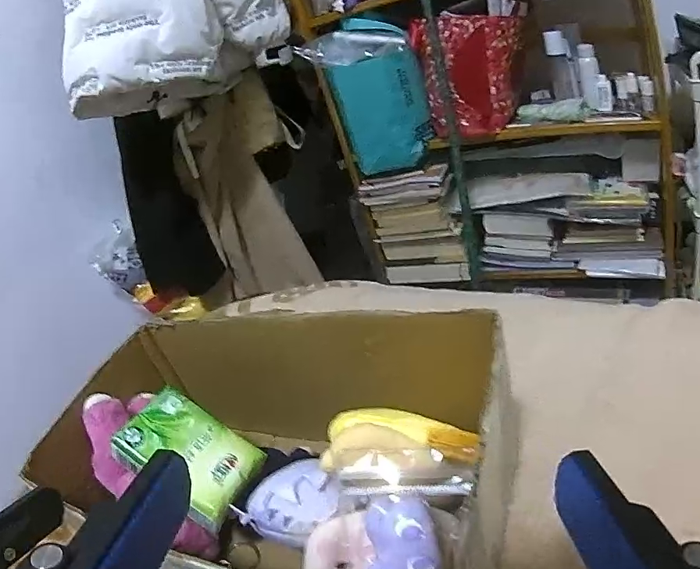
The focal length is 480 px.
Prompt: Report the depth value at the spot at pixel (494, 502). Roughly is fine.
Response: 0.18 metres

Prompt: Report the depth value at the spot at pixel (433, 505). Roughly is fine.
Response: 0.17 metres

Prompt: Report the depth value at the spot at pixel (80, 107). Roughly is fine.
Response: 0.70 metres

